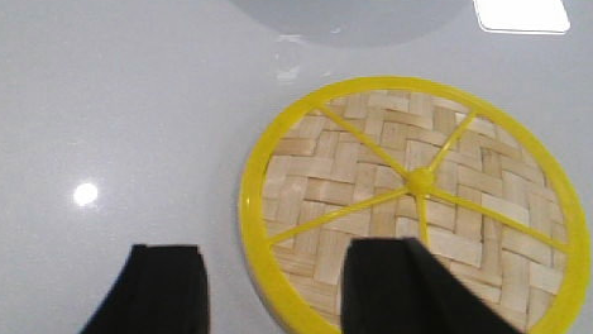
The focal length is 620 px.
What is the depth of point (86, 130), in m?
0.448
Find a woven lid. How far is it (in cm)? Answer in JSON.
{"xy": [416, 209], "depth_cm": 37.8}
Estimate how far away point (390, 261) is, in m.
0.105
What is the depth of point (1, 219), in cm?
40.4
